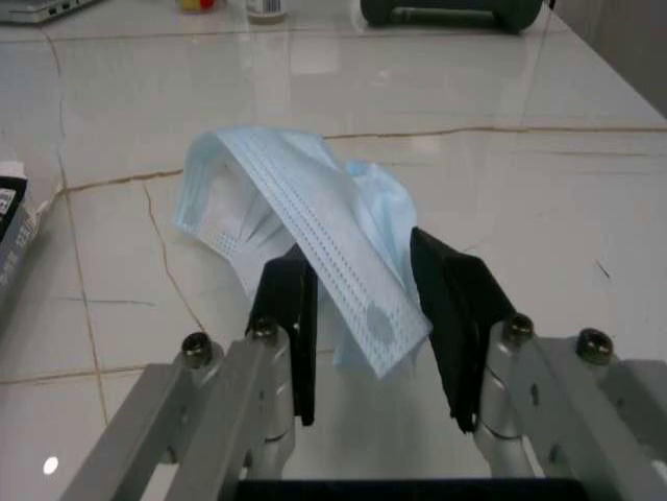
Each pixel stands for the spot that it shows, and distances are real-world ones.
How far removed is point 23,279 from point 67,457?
0.094 m

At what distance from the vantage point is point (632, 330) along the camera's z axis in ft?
0.495

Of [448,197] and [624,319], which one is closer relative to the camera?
[624,319]

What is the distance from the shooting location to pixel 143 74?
1.133 feet

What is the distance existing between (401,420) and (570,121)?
0.848 ft

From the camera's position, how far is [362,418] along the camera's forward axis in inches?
5.04

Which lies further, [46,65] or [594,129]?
[46,65]

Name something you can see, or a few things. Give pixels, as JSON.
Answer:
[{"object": "light-blue mask", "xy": [302, 224]}]

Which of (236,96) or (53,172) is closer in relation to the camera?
(53,172)

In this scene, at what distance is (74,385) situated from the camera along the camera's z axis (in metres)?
0.137

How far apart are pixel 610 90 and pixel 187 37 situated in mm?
463

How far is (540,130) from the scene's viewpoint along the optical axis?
0.265 m

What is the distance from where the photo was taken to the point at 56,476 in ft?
0.380

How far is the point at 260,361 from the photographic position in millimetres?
80

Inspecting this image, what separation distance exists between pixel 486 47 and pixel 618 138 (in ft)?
0.576

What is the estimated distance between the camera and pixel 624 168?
9.14 inches

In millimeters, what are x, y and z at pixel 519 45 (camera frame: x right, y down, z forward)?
(221, -181, 394)

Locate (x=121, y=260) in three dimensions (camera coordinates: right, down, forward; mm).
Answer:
(-113, 4, 180)
